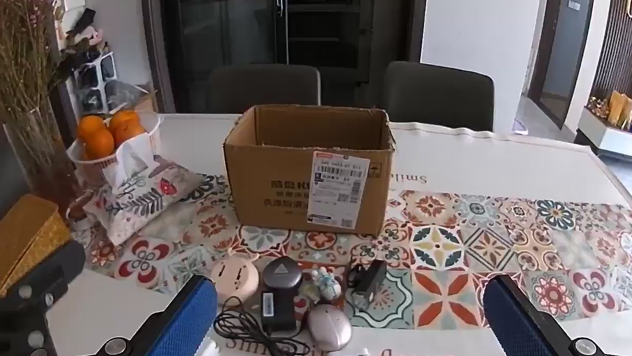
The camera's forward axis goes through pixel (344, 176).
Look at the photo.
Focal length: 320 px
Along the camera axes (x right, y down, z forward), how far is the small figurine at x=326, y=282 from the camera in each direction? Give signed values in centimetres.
(-3.1, 12.5, 40.5)
